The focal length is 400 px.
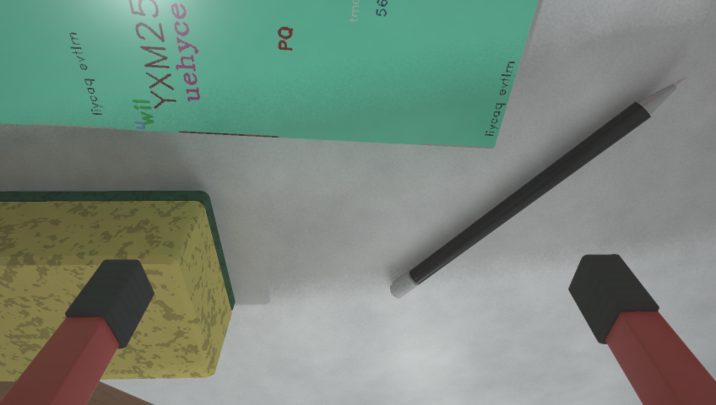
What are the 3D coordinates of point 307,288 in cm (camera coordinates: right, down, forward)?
(-2.4, 4.2, 19.2)

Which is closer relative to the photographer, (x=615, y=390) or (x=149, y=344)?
(x=149, y=344)

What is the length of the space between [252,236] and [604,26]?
0.491 feet

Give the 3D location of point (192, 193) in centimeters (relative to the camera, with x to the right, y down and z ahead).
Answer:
(-6.4, -0.3, 15.5)

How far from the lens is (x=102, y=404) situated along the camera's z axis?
1.607 m

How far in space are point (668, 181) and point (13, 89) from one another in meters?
0.227

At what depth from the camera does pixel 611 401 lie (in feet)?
0.856

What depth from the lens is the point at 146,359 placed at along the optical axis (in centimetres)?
15.5

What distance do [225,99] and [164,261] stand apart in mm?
55

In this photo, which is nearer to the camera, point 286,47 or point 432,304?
point 286,47

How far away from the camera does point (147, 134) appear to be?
0.144 meters

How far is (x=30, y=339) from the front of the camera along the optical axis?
14.6 centimetres

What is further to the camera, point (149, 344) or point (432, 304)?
point (432, 304)

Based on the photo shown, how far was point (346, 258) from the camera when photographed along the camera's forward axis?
7.14 inches

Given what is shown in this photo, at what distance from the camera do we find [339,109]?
0.115 meters

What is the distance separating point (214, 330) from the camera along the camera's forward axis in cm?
16.3

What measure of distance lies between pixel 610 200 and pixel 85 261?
7.73 inches
